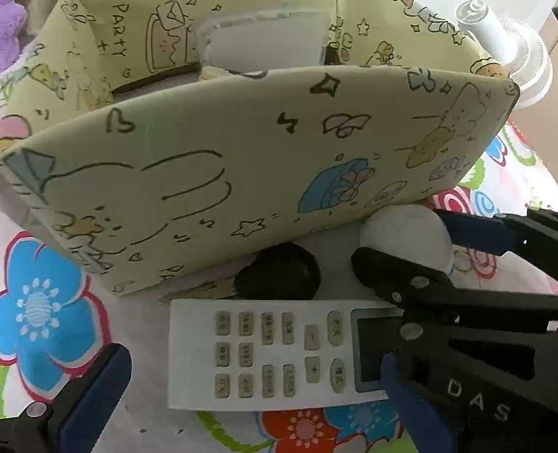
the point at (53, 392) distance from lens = 0.094m
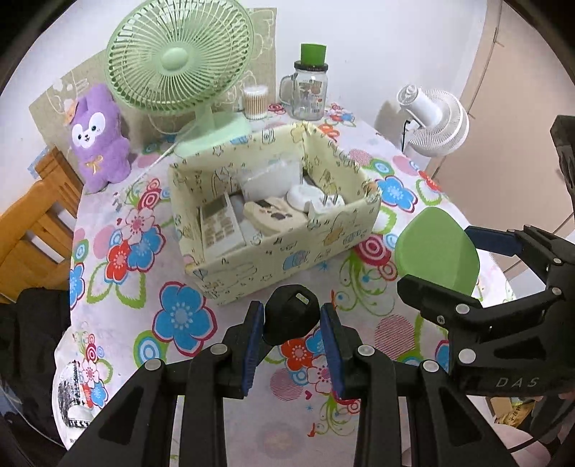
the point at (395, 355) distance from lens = 0.215m
